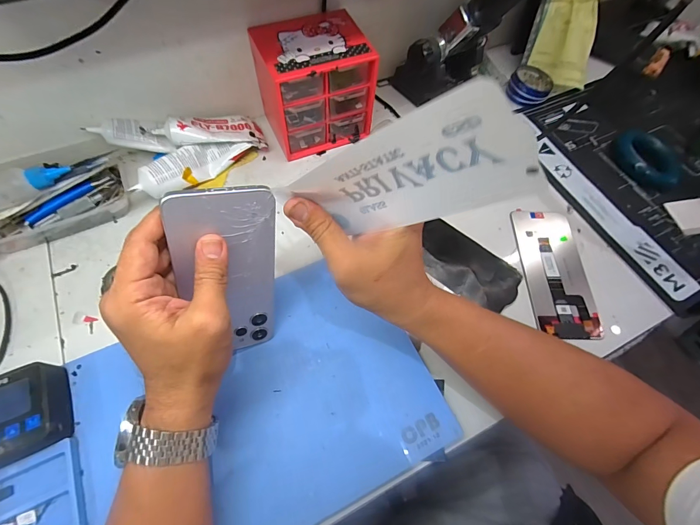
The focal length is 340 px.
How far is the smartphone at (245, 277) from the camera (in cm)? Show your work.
Edges: (235, 186), (235, 349)
Physical size across the view ≈ 13.4 cm
Size in pixels = 349 − 186 = 163 px
Depth = focal length × physical size / size in pixels = 340 × 13.4 / 163 = 28.0 cm
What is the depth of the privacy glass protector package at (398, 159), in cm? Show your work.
Edges: (277, 194), (497, 83)
Physical size across the view ≈ 14.8 cm
Size in pixels = √((497 − 277)² + (194 − 83)²) = 246 px
Depth = focal length × physical size / size in pixels = 340 × 14.8 / 246 = 20.5 cm
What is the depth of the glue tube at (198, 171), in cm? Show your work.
Edges: (129, 190), (251, 144)
Physical size across the view ≈ 16.2 cm
Size in pixels = √((251 − 129)² + (190 − 144)²) = 130 px
Depth = focal length × physical size / size in pixels = 340 × 16.2 / 130 = 42.4 cm
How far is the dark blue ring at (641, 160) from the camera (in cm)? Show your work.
Edges: (616, 136), (676, 185)
Physical size across the view ≈ 10.4 cm
Size in pixels = √((676 − 616)² + (185 − 136)²) = 77 px
Depth = focal length × physical size / size in pixels = 340 × 10.4 / 77 = 45.9 cm
